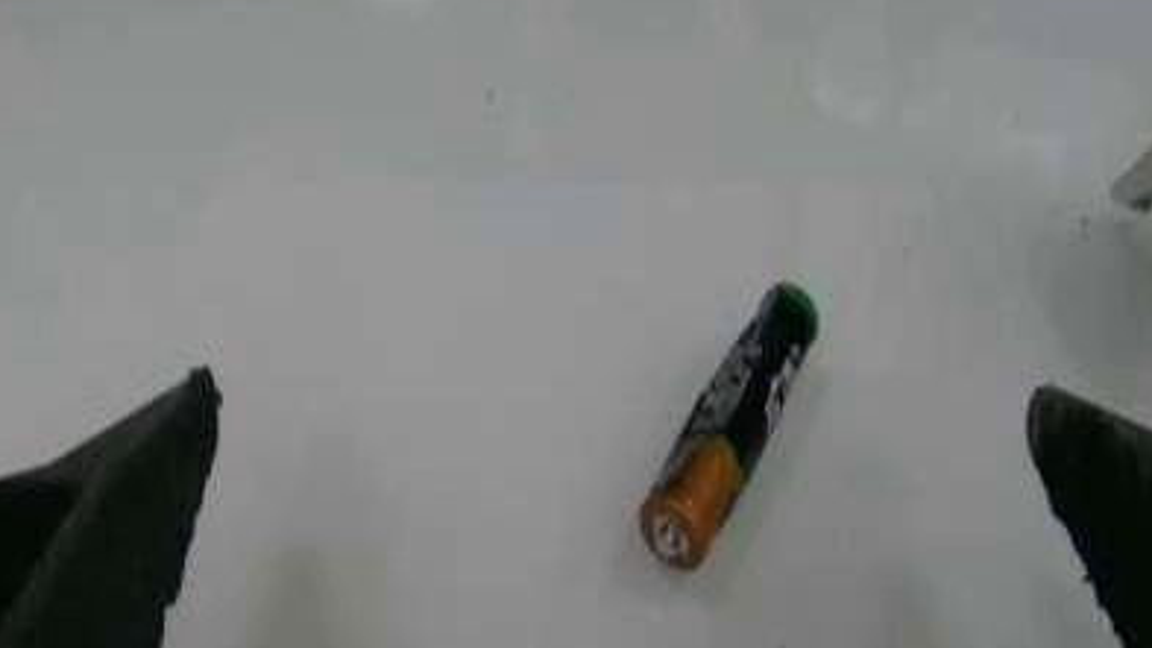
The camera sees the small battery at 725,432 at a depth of 12cm.
